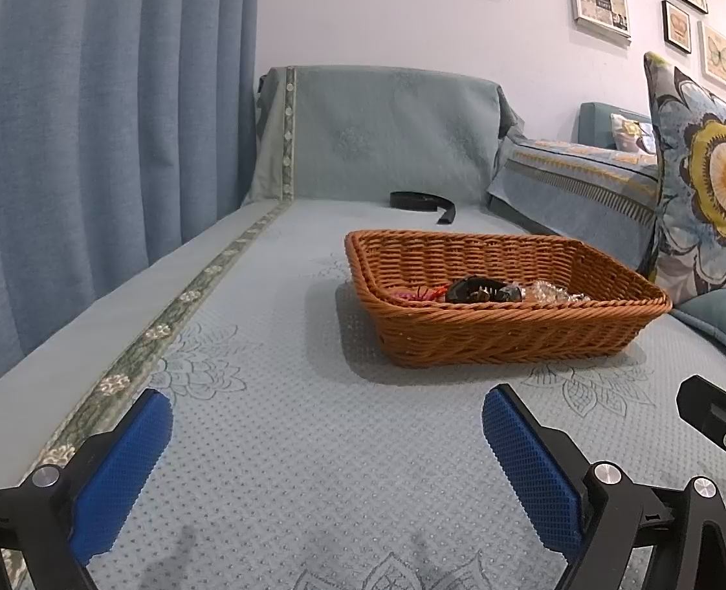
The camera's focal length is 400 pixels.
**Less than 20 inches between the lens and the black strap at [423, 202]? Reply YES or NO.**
NO

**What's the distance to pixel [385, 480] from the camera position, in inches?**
The distance between the lens and pixel [385, 480] is 7.6 inches.

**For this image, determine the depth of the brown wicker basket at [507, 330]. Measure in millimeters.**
The distance from the camera to the brown wicker basket at [507, 330] is 274 millimeters.

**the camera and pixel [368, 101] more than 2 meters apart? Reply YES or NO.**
NO

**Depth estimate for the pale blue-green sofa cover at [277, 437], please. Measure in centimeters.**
The z-distance from the camera to the pale blue-green sofa cover at [277, 437] is 22.0 centimeters.

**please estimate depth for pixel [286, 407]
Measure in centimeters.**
In camera coordinates, pixel [286, 407] has a depth of 24.7 centimeters.

